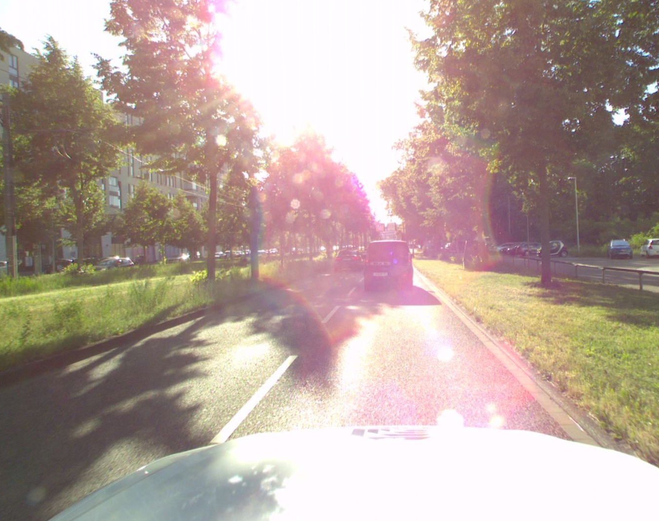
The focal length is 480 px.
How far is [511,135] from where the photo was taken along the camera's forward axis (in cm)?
1269

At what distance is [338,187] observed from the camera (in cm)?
3313

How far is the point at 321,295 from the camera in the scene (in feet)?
53.0

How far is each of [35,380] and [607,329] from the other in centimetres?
821

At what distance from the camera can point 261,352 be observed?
735cm

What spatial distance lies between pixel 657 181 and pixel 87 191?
78001mm

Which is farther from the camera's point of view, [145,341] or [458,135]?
[458,135]

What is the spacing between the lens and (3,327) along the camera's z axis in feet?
29.8

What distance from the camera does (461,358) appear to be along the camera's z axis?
6.51 m

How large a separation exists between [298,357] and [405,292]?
32.2 feet

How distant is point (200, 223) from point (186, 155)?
54221 mm

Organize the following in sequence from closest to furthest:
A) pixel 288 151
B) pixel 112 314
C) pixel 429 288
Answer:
pixel 112 314 < pixel 429 288 < pixel 288 151

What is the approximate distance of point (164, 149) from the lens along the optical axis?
14.8m

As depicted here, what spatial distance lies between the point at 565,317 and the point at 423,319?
282 cm

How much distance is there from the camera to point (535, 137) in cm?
1416

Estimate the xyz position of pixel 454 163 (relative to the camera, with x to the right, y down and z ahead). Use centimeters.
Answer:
(682, -515, 2493)

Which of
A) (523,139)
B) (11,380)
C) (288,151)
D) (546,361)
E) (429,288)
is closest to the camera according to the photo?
(546,361)

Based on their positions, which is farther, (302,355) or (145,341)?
(145,341)

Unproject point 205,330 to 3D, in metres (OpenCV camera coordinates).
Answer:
(-2.36, 1.33, 9.78)

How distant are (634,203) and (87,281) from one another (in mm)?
77982

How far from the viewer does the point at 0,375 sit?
241 inches

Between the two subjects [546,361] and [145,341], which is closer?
[546,361]

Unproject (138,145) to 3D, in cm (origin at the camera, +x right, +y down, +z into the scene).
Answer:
(-510, -312, 1369)
